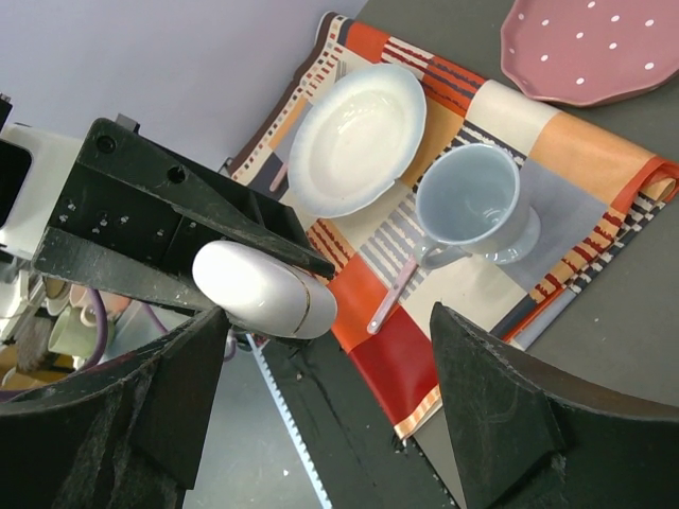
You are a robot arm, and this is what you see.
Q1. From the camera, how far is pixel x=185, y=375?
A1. 106mm

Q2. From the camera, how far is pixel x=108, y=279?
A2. 179mm

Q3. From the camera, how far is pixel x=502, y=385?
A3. 87mm

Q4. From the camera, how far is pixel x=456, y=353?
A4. 119mm

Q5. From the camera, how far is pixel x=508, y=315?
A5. 364mm

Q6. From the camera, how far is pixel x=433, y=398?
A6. 385mm

